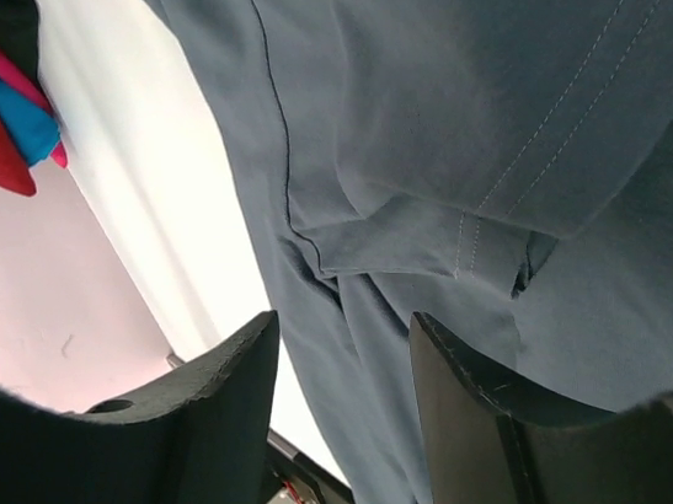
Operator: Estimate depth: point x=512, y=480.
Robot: 61 mm
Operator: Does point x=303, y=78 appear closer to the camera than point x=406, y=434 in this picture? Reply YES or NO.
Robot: YES
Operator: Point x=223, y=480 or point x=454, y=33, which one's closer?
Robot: point x=223, y=480
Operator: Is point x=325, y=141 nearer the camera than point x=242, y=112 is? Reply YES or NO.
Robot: YES
